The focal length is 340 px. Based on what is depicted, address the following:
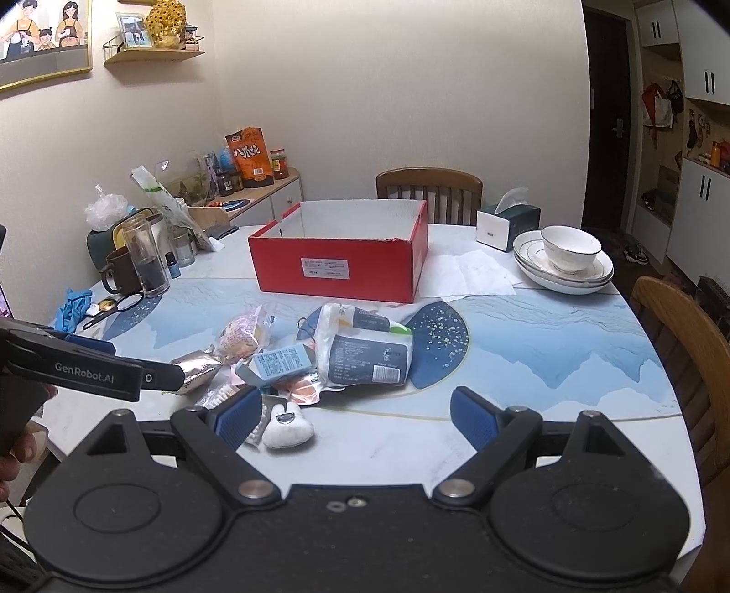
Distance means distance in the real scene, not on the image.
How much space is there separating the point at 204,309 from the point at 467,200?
1.125 metres

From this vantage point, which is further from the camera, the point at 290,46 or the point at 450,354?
the point at 290,46

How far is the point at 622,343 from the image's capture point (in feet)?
1.298

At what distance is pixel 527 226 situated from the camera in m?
0.671

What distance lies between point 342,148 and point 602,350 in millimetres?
1304

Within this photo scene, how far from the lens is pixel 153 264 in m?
0.637

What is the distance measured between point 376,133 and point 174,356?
1217 millimetres

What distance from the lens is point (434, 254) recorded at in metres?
0.676

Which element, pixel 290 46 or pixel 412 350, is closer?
pixel 412 350

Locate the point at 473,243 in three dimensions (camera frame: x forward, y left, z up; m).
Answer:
(0.710, -0.256, 0.149)

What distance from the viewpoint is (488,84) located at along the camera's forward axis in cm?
106.0

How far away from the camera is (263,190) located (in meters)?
1.246

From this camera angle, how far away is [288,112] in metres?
1.309

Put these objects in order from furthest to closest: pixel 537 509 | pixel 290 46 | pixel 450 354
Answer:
pixel 290 46 > pixel 450 354 > pixel 537 509

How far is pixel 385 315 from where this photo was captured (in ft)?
1.703

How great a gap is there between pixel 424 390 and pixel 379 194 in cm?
118.6

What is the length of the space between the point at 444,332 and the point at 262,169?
3.760 feet

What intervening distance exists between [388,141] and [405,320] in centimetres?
108.5

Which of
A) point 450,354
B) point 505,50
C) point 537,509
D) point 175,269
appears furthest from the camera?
point 505,50

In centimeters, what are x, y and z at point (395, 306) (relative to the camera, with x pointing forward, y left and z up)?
(53.6, -6.0, 0.8)

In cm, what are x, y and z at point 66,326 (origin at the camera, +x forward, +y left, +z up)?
(56.4, 66.4, -3.4)

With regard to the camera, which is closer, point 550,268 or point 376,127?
point 550,268

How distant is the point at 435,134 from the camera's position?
1.240 metres
